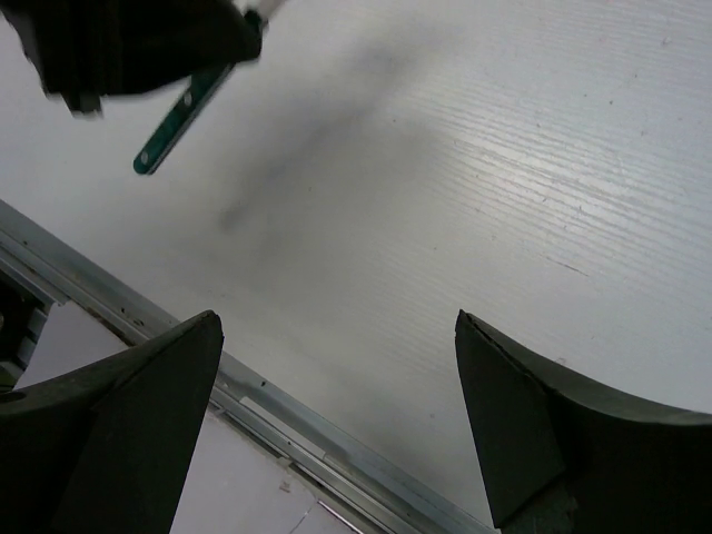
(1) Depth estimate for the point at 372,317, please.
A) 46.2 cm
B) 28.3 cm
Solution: B
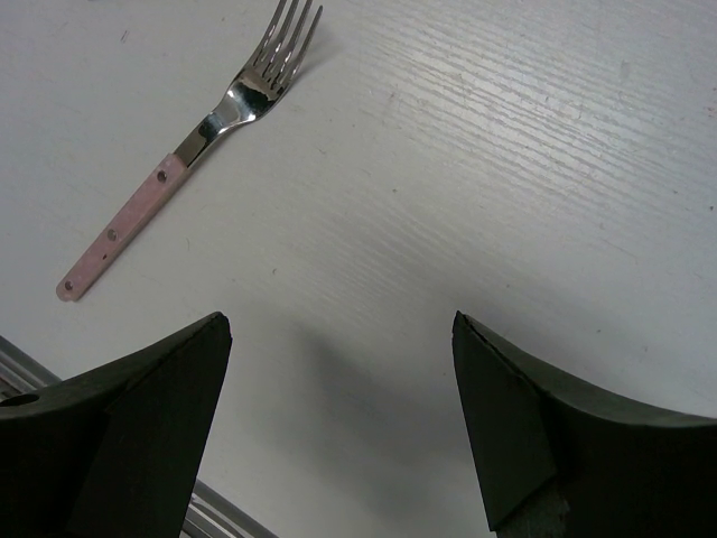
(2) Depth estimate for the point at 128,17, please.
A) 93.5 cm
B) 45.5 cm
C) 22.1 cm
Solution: C
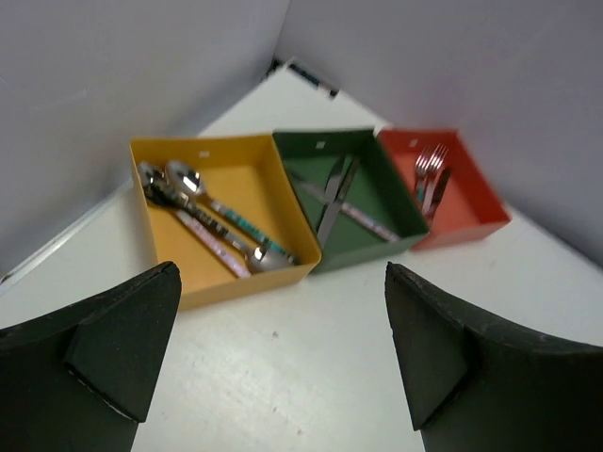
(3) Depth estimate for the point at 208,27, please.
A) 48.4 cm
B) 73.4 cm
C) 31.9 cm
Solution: A
